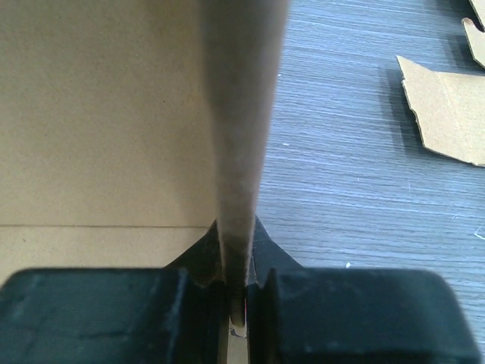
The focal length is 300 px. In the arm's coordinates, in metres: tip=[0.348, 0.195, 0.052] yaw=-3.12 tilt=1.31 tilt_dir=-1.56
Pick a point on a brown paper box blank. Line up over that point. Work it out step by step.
Brown paper box blank: at (443, 98)
Spot straight below the gripper: (236, 237)
Error right in the picture ≈ 0.161 m
Error up in the picture ≈ 0.111 m
Picture right, in the arm's axes = (cos(yaw), sin(yaw)) = (cos(-3.12), sin(-3.12)) = (-1.000, -0.022)
Picture up, in the arm's axes = (-sin(yaw), cos(yaw)) = (0.022, -1.000)
Move = error right * picture right + error up * picture up = 0.161 * (-1.000, -0.022) + 0.111 * (0.022, -1.000) = (-0.159, -0.115) m
New position = tip + move = (0.348, 0.195) + (-0.159, -0.115) = (0.189, 0.080) m
Distance to move = sqrt((-0.159)^2 + (-0.115)^2) = 0.196 m
Lined up to begin with (within 0.02 m)? 0.196 >= 0.02, so no
